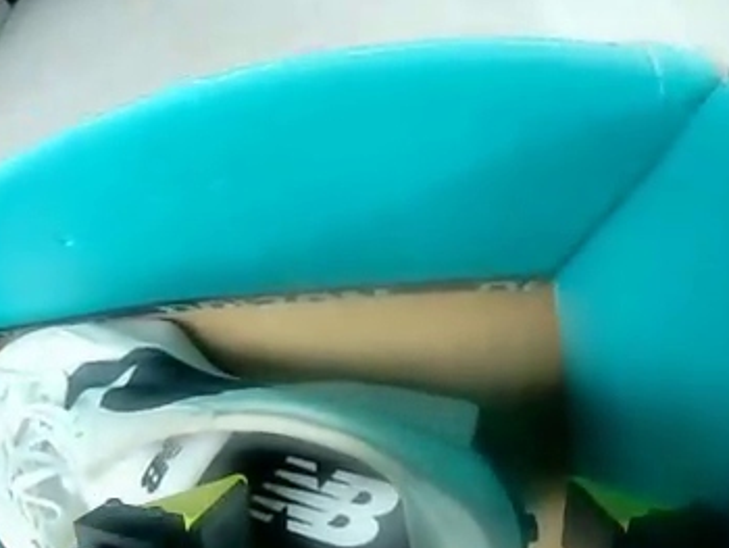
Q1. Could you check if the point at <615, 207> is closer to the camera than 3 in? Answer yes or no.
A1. no

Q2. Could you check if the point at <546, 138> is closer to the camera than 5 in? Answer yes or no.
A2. yes

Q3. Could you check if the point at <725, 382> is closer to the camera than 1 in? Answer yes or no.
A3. no

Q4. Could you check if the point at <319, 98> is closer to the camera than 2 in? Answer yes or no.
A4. no

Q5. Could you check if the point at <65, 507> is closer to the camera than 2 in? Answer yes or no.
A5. no

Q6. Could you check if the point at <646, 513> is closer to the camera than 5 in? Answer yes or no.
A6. yes

